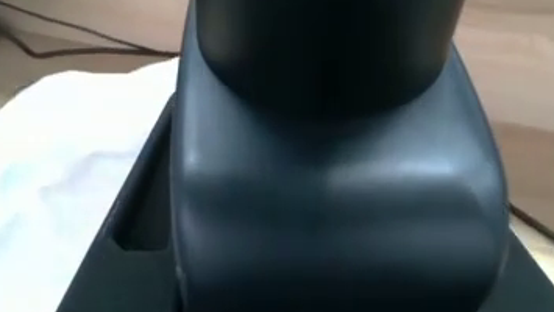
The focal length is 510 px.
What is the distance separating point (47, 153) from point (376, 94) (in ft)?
0.631

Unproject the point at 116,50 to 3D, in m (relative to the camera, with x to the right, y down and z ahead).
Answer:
(-0.170, -0.111, 0.530)

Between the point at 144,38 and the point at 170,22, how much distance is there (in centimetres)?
4.0

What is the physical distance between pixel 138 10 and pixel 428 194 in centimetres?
50.0

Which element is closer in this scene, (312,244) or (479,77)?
(312,244)

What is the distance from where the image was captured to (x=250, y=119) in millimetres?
64

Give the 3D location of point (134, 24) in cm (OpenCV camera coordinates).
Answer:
(-14.8, -13.7, 52.0)

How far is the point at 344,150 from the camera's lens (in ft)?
0.203

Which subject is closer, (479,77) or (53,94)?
(53,94)

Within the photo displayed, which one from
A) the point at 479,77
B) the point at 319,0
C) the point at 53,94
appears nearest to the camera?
the point at 319,0

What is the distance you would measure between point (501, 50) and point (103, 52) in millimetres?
384

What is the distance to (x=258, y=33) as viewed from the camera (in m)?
0.059

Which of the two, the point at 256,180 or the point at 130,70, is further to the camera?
the point at 130,70

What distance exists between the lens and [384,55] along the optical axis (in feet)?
0.196

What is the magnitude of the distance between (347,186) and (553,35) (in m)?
0.414

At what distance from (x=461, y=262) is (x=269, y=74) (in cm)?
3.1

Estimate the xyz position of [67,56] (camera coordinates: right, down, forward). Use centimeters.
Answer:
(-22.3, -10.5, 53.2)

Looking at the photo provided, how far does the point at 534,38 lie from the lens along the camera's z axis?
41.2 cm

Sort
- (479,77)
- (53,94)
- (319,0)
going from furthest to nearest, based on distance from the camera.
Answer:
(479,77) > (53,94) > (319,0)

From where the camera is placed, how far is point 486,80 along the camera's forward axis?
44.6 centimetres

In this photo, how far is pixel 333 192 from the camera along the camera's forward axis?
0.060 m

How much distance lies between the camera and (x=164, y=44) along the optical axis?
522 mm

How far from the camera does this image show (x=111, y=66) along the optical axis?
1.701ft
